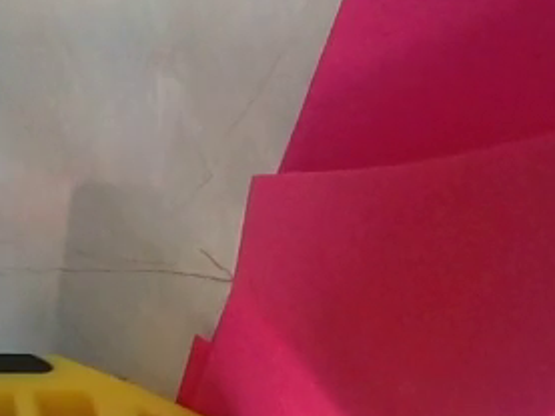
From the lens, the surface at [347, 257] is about 4.4 in away.
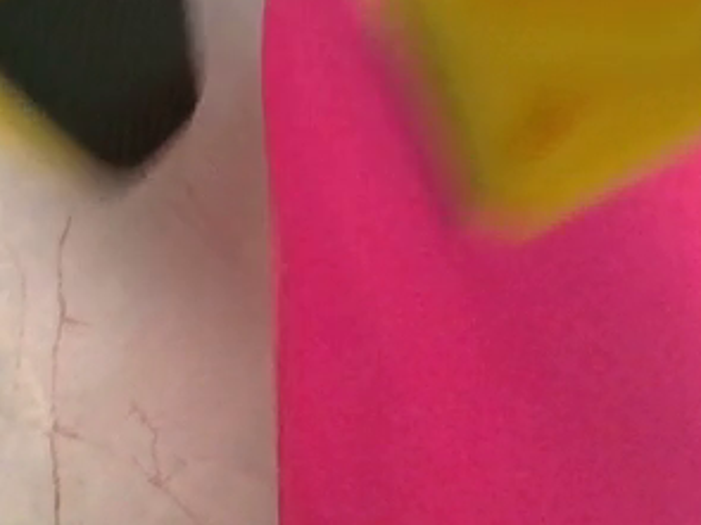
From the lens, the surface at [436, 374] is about 5.3 in away.
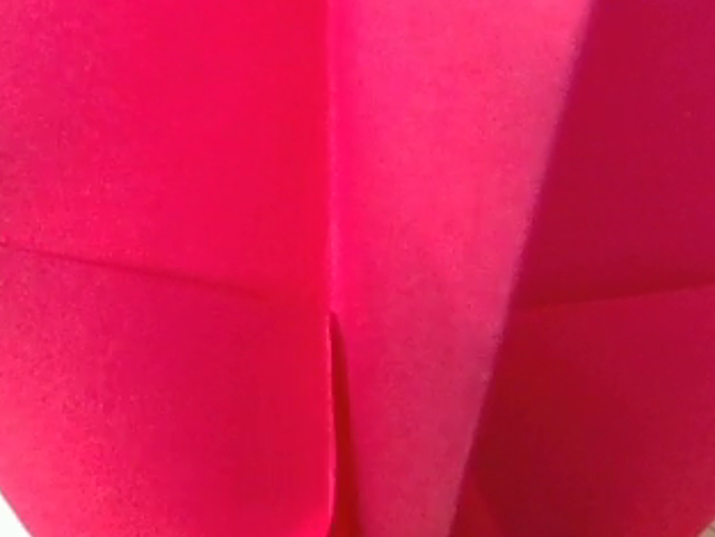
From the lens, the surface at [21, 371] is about 3.6 in away.
